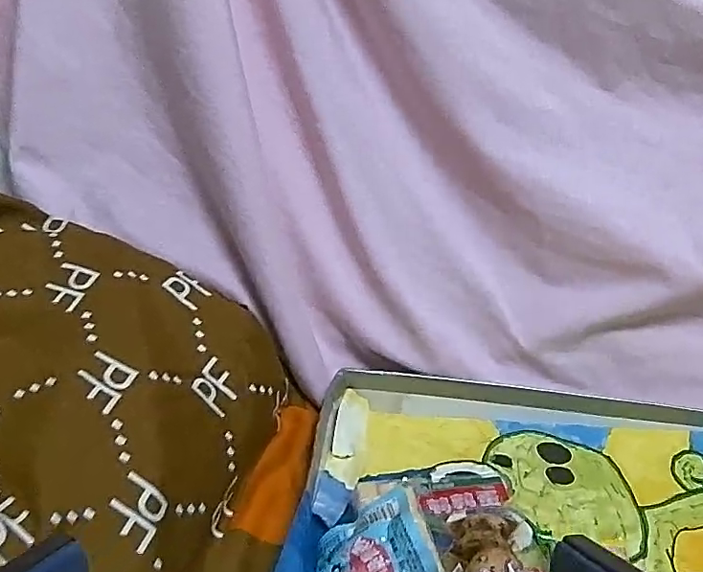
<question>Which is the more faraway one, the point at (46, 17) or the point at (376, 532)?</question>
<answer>point at (46, 17)</answer>
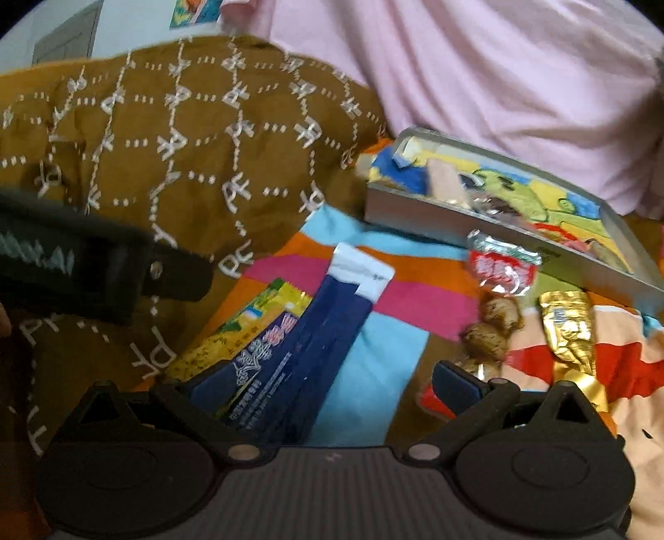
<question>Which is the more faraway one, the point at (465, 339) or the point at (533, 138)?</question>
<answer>point at (533, 138)</answer>
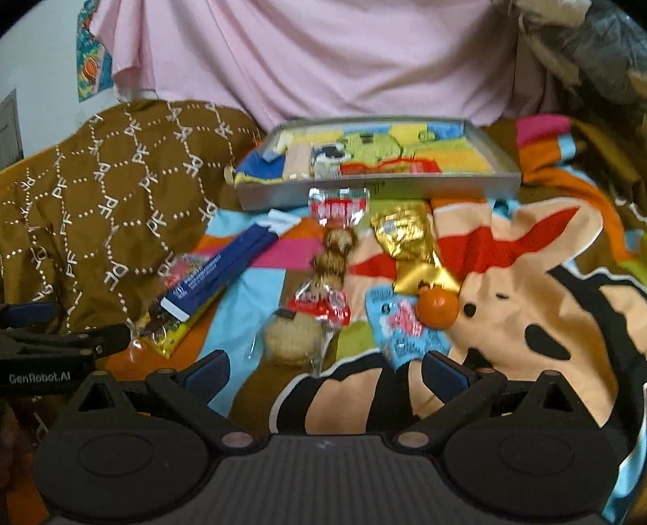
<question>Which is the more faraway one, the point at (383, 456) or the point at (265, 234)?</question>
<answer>point at (265, 234)</answer>
